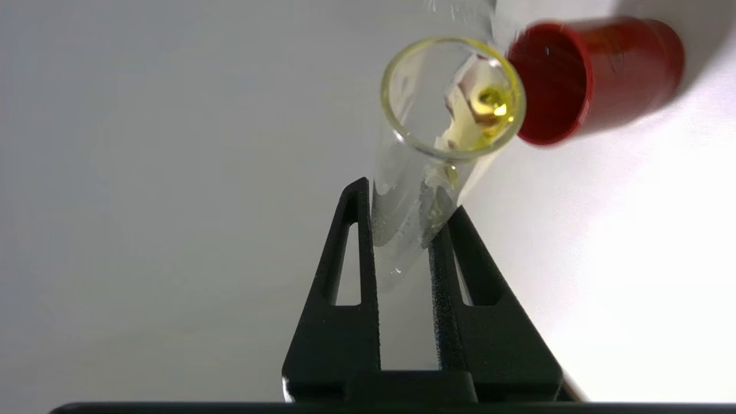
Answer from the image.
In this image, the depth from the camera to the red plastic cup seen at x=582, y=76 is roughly 29.6 cm.
